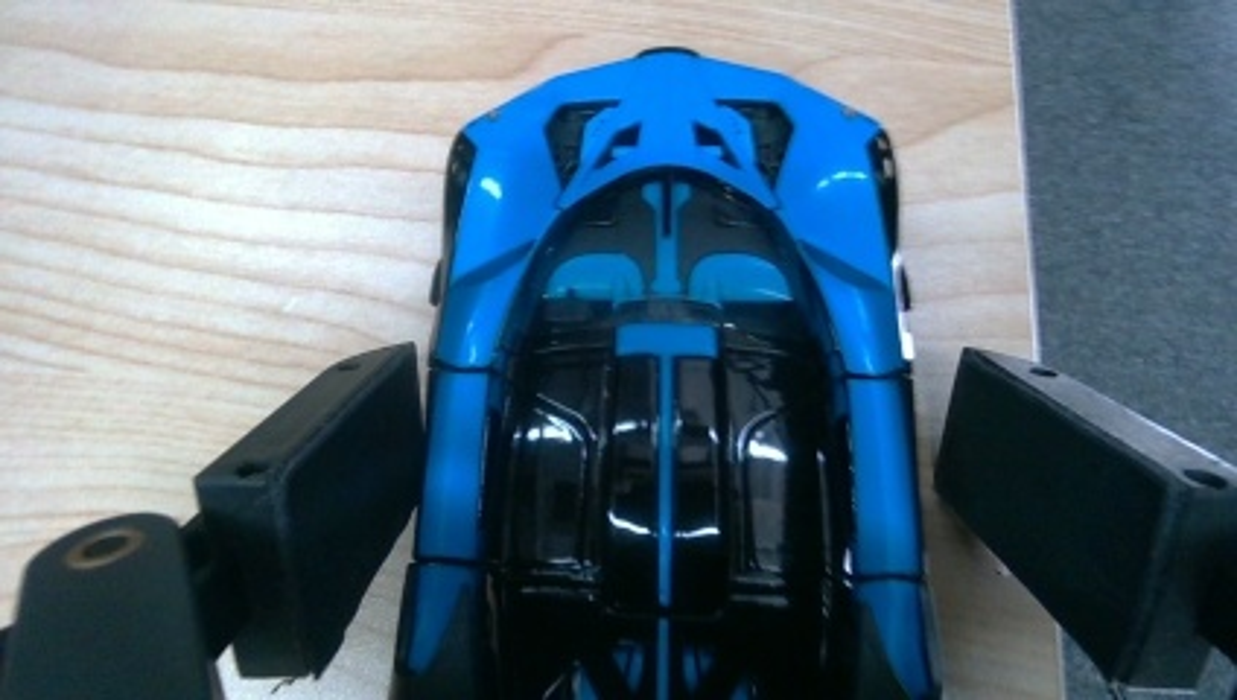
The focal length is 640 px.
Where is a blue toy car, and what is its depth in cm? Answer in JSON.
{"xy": [672, 541], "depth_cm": 6.8}
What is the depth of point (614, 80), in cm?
8.7
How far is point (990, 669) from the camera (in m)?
0.091
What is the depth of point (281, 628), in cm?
6.2
